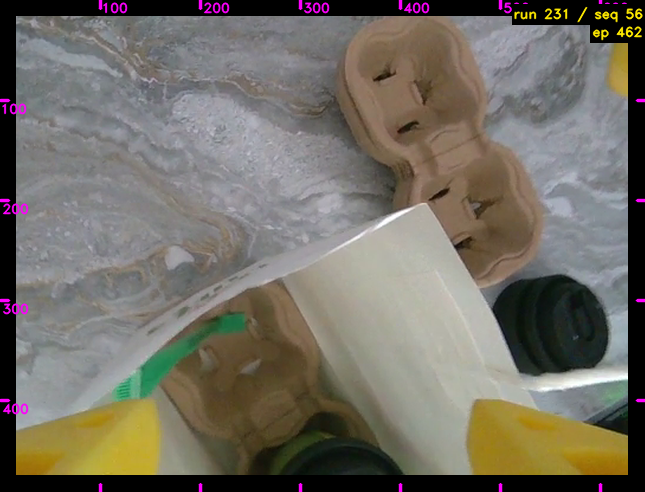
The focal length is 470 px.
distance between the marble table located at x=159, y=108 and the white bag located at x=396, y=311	11 inches
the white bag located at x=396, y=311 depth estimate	7 inches
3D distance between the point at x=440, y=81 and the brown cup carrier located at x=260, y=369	11 inches
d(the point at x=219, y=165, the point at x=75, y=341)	7 inches
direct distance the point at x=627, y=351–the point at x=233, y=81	18 inches
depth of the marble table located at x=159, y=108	14 inches
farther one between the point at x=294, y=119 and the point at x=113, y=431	the point at x=294, y=119
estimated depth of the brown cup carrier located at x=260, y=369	14 inches
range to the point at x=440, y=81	15 inches
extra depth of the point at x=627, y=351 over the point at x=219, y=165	4 inches
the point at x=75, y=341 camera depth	13 inches
